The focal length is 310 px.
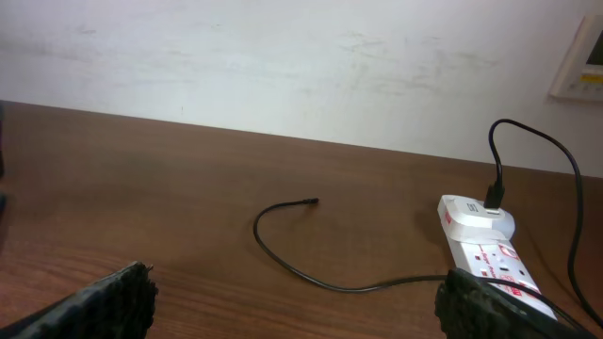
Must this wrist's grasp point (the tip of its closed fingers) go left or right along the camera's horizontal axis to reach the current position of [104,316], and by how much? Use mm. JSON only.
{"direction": "left", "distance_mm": 47}

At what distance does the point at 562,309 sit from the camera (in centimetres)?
30.2

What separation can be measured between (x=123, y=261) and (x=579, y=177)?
729 mm

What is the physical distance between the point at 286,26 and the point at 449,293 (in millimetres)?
540

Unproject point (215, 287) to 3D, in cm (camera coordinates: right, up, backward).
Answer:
(-8.2, -11.6, -29.9)

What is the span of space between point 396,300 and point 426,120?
15.07 inches

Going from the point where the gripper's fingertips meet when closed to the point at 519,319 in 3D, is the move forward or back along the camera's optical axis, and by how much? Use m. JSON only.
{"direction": "back", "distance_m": 0.031}

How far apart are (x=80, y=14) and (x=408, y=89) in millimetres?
650

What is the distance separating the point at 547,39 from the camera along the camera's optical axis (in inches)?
19.02

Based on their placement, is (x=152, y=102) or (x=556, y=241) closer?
(x=556, y=241)

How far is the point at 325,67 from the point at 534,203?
411 millimetres

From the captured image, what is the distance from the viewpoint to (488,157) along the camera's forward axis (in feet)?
1.926

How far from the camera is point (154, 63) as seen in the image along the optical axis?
0.616 metres

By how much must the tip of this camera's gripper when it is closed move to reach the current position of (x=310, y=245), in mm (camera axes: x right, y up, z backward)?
(14, -55, -265)

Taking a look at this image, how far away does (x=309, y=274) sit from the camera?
0.321 metres

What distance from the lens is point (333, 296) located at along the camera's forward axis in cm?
29.9

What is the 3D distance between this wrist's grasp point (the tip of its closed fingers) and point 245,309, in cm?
21.3

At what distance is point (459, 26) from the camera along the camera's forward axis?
0.496m

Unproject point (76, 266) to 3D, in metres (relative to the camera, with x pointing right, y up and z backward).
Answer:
(-0.228, -0.100, -0.310)

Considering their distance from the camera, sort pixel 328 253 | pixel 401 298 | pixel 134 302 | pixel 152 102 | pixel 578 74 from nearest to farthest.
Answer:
pixel 134 302
pixel 401 298
pixel 328 253
pixel 578 74
pixel 152 102

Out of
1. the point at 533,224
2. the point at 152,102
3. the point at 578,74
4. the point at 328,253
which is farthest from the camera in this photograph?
the point at 152,102

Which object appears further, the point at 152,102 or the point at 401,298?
the point at 152,102

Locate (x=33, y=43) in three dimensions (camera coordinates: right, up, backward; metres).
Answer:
(-0.561, 0.264, -0.640)

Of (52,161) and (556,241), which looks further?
(52,161)

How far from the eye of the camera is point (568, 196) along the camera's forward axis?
50.2 cm

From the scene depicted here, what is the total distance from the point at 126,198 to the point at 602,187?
782 millimetres

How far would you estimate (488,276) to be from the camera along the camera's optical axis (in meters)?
0.300
